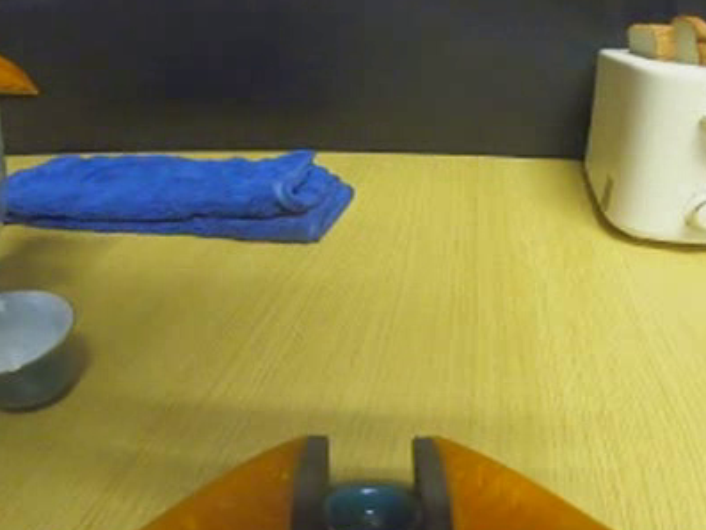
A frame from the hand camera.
line length the surface at (15, 6) to the surface at (427, 392) ... 61.0 cm
the surface at (395, 77) vs the surface at (306, 251) closest ... The surface at (306, 251)
depth order the surface at (427, 392) vs the surface at (509, 488) - farther ... The surface at (427, 392)
the surface at (80, 109) or the surface at (596, 370) farther away ... The surface at (80, 109)
the surface at (15, 6) depth from viewpoint ... 48.8 cm
